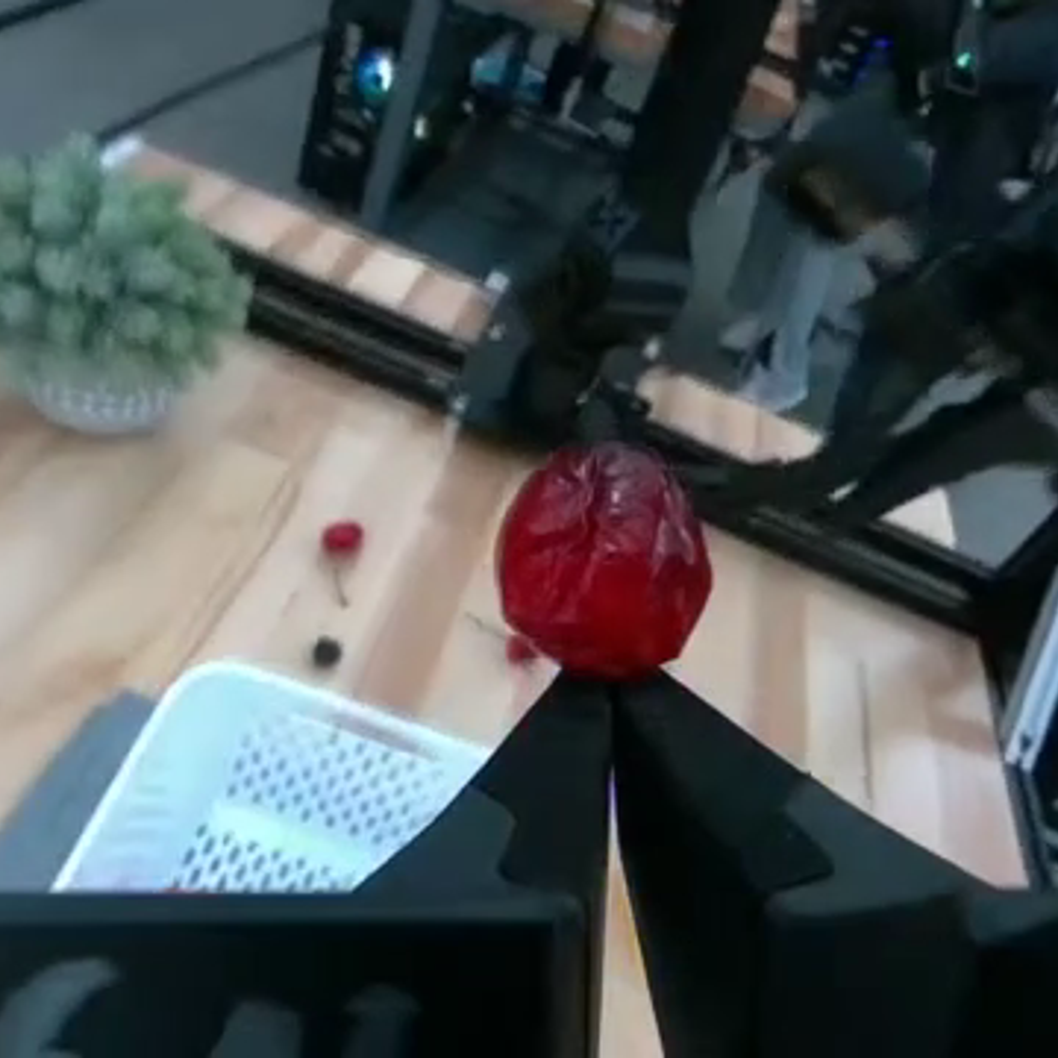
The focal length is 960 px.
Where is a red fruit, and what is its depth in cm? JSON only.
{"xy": [601, 559], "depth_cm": 9.5}
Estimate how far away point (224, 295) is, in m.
0.518
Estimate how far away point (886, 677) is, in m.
0.632
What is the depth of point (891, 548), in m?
0.713
